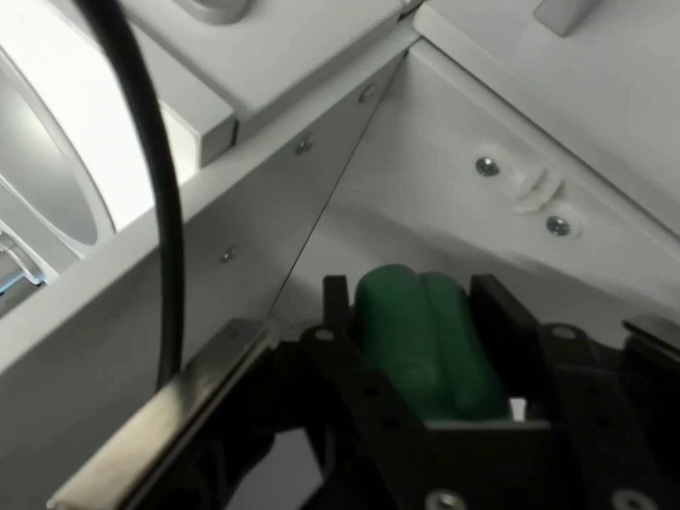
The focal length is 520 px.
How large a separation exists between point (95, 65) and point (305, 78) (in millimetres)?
56

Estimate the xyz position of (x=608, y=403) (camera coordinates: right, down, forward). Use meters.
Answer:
(0.048, 0.026, 0.094)

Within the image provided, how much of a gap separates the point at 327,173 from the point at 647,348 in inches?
5.30

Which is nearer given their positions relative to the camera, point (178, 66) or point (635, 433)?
point (635, 433)

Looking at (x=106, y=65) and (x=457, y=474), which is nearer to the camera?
(x=457, y=474)

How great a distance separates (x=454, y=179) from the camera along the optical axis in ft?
0.670

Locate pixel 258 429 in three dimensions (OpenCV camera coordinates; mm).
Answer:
(-18, 39, 116)

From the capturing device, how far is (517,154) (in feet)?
0.592

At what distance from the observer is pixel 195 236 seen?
141 millimetres

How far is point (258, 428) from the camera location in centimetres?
11.6

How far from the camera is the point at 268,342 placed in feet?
0.391

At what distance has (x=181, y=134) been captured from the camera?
0.130 m

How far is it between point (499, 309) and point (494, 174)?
0.064 m

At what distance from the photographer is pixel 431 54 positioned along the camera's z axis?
178mm

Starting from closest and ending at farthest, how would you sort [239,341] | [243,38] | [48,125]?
[239,341] < [243,38] < [48,125]

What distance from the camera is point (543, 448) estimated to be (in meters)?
0.092

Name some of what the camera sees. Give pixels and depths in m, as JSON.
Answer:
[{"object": "compartment floor", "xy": [436, 184], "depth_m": 0.212}]

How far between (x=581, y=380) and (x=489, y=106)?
10.7cm
